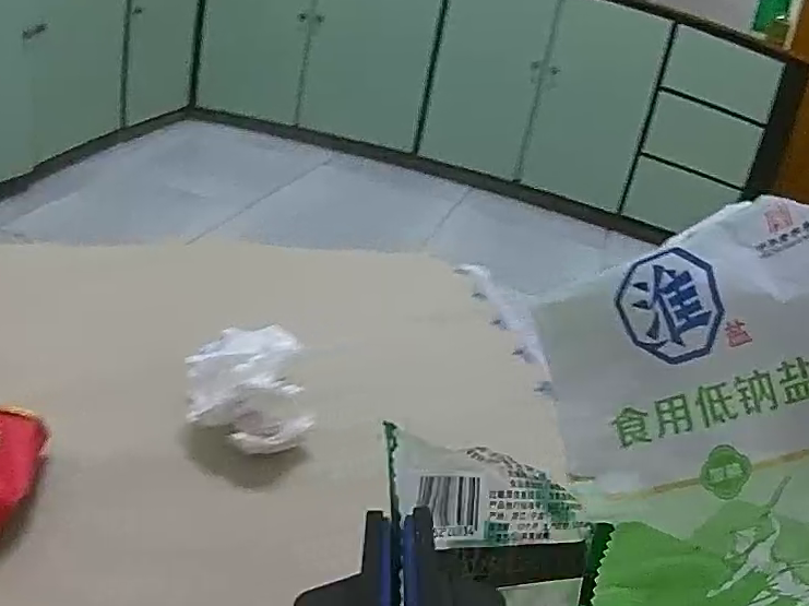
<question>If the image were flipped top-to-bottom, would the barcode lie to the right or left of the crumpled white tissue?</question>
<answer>right</answer>
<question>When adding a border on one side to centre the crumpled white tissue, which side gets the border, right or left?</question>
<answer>left</answer>
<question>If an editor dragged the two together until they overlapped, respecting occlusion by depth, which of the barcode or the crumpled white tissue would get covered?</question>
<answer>the crumpled white tissue</answer>
